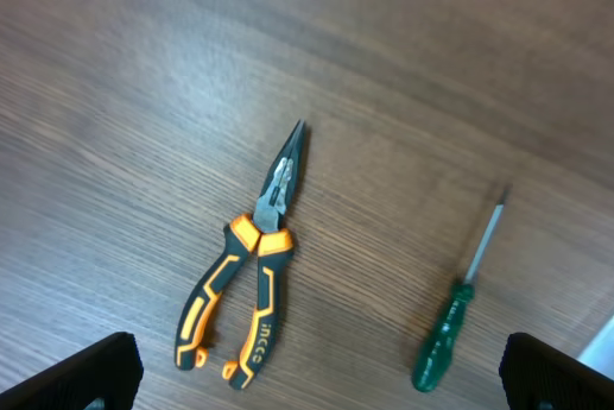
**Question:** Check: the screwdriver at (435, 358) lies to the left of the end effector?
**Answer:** Nope

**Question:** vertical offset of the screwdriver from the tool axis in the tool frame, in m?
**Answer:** 0.111 m down

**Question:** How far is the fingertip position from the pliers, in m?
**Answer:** About 0.136 m

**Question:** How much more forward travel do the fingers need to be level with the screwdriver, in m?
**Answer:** About 0.103 m

